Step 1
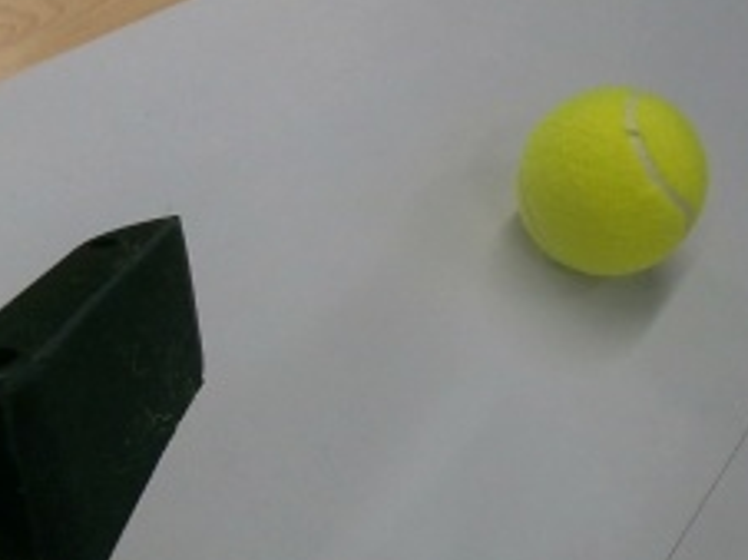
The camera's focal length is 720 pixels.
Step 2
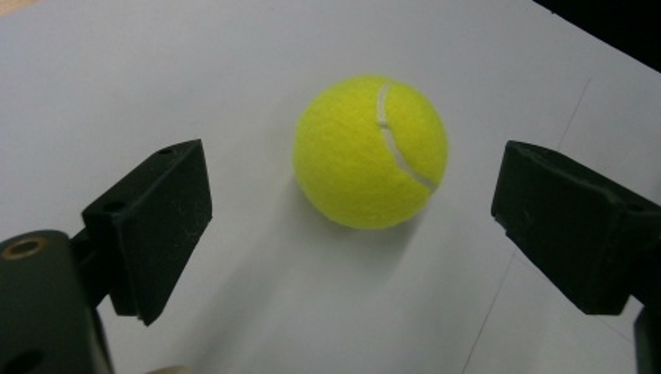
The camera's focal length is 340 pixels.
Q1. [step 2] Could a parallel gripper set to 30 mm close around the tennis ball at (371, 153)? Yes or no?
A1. no

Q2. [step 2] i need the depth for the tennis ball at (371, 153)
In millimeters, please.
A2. 120 mm

